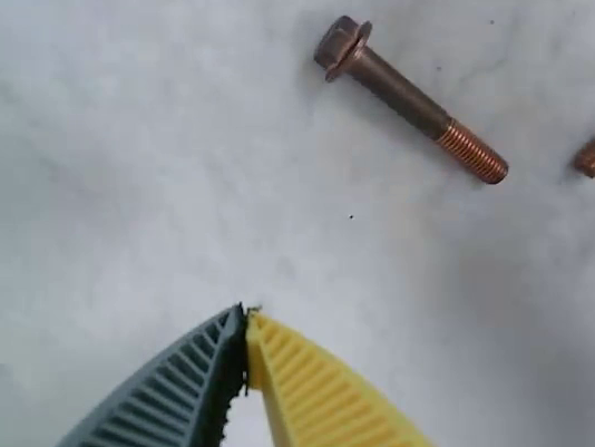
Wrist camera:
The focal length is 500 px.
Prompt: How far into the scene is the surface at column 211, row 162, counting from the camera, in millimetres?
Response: 176 mm

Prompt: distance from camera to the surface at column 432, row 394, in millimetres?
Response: 199 mm

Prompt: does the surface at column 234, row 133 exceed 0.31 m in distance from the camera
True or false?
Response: false

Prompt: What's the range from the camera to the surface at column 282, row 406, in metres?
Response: 0.099 m

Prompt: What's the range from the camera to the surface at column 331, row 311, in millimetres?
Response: 191 mm

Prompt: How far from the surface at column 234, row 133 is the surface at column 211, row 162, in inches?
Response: 0.5 in

